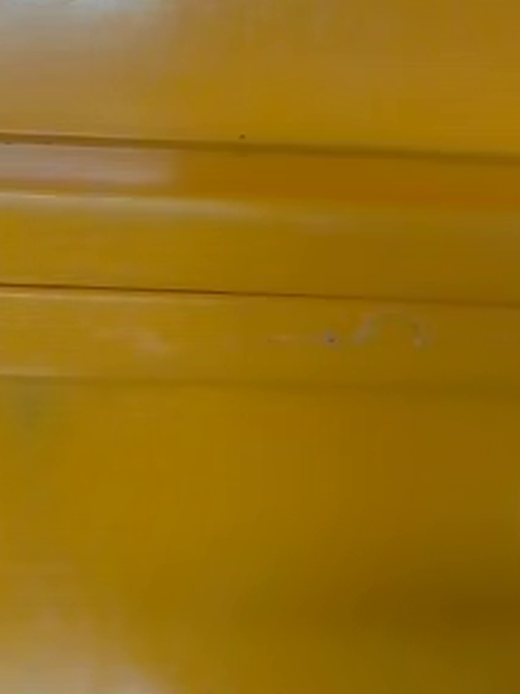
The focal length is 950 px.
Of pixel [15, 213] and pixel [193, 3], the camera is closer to pixel [15, 213].
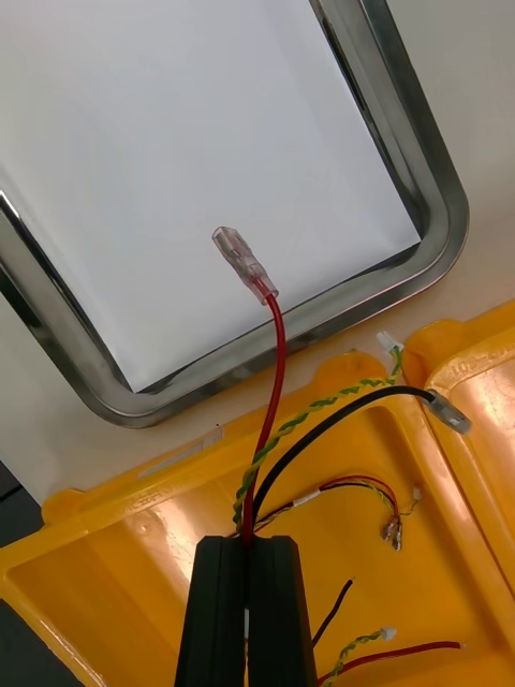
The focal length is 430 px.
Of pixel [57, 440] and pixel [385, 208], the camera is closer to pixel [385, 208].
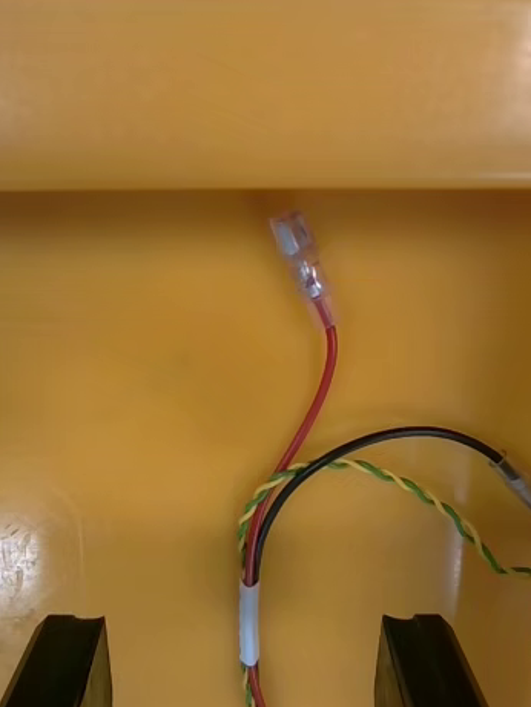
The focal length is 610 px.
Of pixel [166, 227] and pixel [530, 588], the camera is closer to pixel [166, 227].
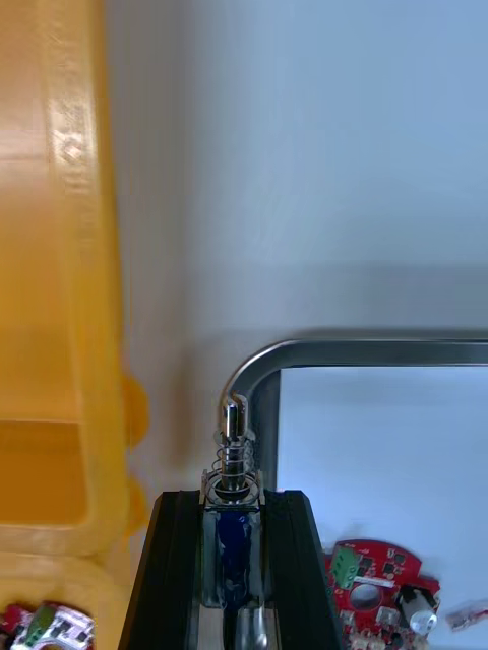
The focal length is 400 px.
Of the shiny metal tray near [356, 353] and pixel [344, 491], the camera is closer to the shiny metal tray near [356, 353].
